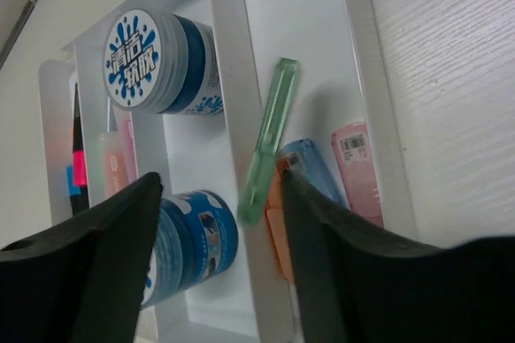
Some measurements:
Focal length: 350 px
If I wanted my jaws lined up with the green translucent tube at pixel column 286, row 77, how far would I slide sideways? right 0.031 meters
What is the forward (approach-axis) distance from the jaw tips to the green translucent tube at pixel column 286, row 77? 0.048 meters
